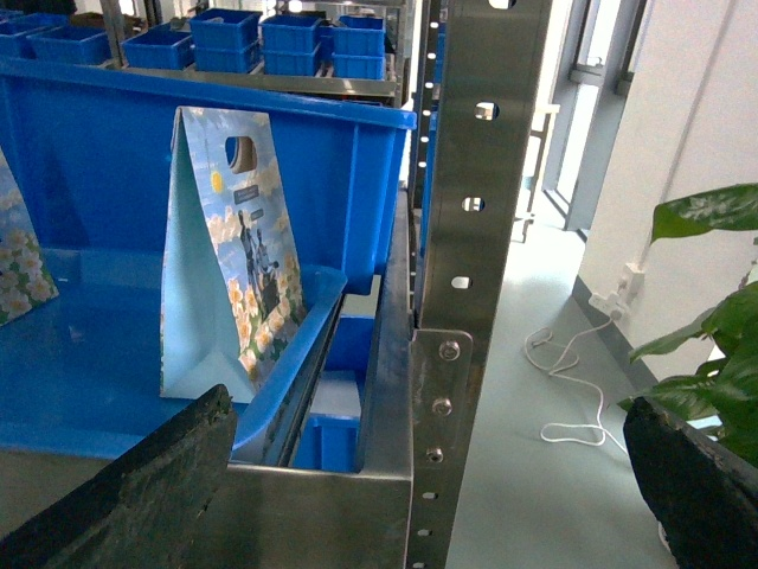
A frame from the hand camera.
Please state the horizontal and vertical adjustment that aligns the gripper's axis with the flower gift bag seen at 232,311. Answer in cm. 9.4 to the left and 6.2 down
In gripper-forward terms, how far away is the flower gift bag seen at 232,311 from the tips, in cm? 13.5
